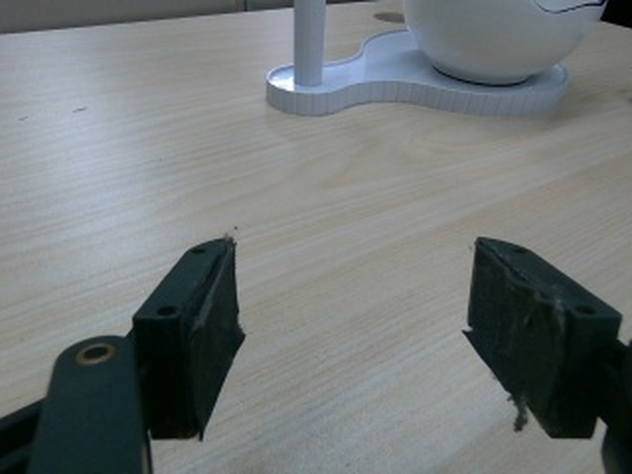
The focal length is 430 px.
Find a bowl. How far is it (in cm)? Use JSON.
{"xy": [490, 42], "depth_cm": 27.0}
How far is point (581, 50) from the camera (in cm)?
44.4
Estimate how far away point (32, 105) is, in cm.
27.7
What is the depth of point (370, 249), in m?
0.19
